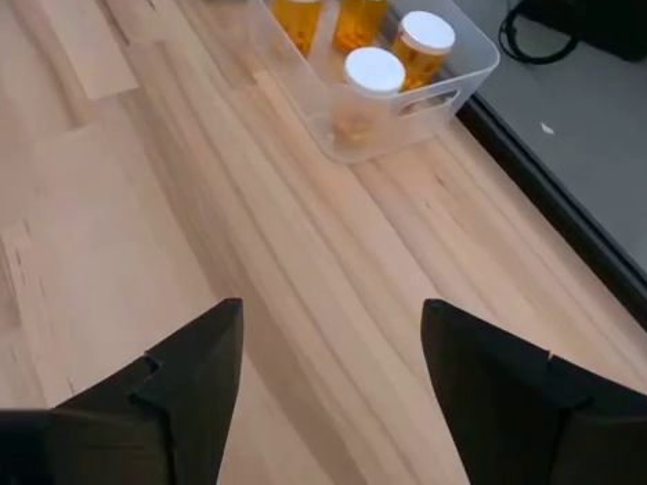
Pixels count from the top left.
1. What's the distance from my viewpoint to the bottle @ <426, 35> (cm)? A rough figure will do.
Looks like 36 cm.
2. Relative to the hand, does the bottle @ <426, 35> fall on the left or right?
right
3. Is the target, the white cap @ <373, 68>, left or right of where the fingers are?
Confirmed: right.
4. find the forward offset of the white cap @ <373, 68> from the fingertips along the tool axis
Measure in cm. A rough figure will do.
Still 25 cm.
